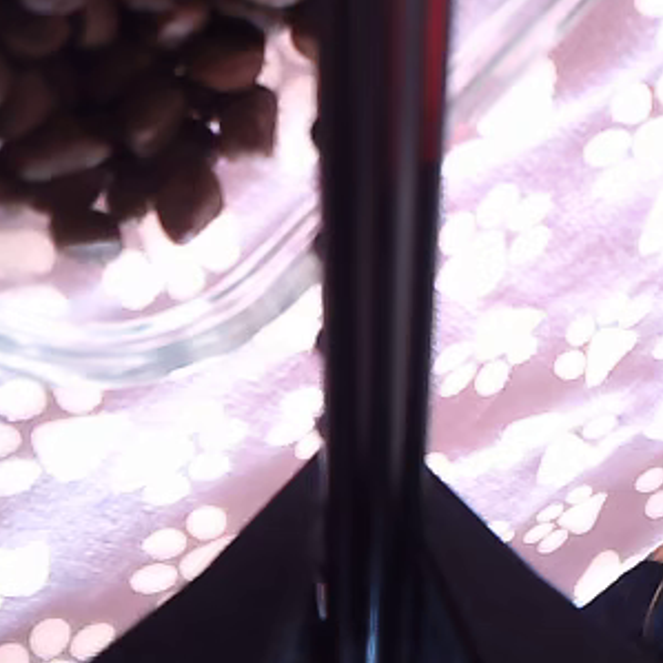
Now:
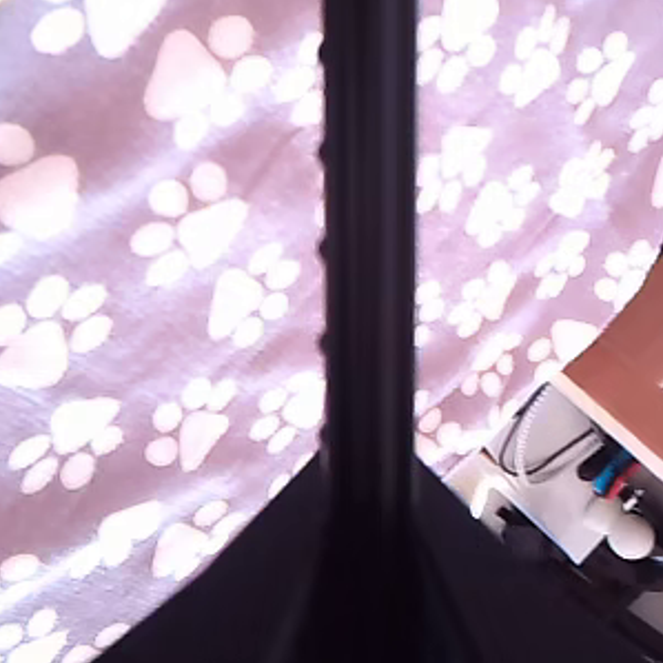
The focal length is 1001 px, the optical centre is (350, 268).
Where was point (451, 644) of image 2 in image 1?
on the gripper
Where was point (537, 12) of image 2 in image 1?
out of view
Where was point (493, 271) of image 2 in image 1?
out of view
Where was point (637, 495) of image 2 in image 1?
out of view
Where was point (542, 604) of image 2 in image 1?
on the gripper
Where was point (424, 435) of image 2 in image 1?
out of view
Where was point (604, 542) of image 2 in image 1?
out of view
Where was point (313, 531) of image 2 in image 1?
on the gripper
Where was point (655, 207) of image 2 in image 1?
out of view
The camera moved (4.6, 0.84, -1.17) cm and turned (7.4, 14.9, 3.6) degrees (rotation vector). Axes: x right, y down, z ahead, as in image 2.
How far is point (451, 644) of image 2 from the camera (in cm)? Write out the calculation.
In image 1: it moves with the camera, so can't triangulate
Depth ~ 8.8 cm
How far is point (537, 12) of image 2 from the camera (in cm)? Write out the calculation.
In image 1: out of view, so can't triangulate
Depth ~ 30.1 cm
